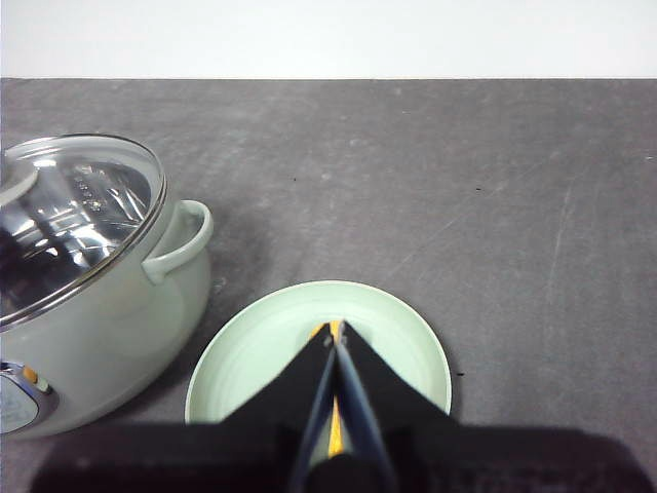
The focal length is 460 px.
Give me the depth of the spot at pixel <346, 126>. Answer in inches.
About 26.7 inches
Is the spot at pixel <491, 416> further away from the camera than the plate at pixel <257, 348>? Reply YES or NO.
NO
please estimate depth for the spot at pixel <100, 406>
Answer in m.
About 0.345 meters
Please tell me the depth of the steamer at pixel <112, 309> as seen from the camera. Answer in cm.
About 31.8 centimeters
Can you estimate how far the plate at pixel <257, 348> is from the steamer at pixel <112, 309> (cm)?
About 12.8 centimeters
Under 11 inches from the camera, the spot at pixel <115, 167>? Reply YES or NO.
NO
